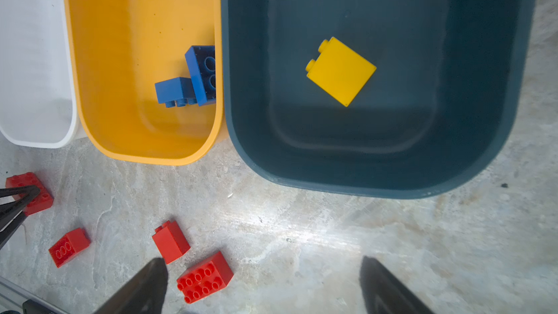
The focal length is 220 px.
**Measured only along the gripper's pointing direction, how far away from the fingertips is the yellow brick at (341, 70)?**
4.2 in.

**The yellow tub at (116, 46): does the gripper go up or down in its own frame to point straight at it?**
Up.

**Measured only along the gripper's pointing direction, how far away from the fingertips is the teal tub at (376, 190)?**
1.9 in.

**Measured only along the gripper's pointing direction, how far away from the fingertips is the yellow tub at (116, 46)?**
8.1 in.

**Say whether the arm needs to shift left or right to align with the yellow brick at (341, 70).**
Right.

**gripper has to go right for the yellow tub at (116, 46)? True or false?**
False.

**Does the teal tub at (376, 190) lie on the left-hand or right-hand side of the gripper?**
Right.

